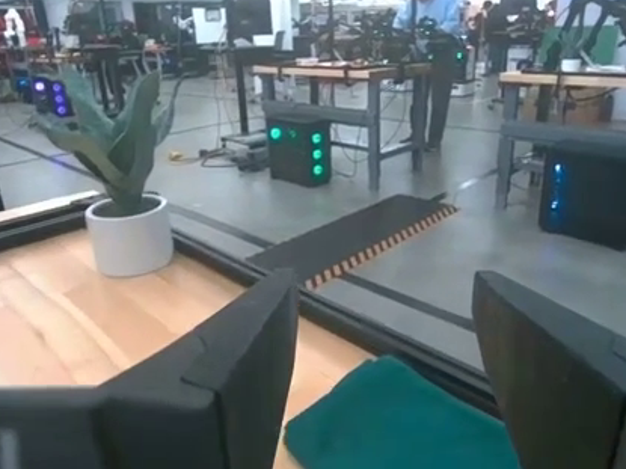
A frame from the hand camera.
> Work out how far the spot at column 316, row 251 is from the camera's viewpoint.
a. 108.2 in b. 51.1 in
a.
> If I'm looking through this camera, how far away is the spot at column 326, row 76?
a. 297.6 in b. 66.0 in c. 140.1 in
c.
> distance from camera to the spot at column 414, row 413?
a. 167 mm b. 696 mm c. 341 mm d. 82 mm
c.
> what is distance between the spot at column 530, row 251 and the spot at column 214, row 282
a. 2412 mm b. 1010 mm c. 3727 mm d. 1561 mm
a.
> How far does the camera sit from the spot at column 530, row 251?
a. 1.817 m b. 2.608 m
b.
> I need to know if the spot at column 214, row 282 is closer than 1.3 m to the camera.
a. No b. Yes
b.
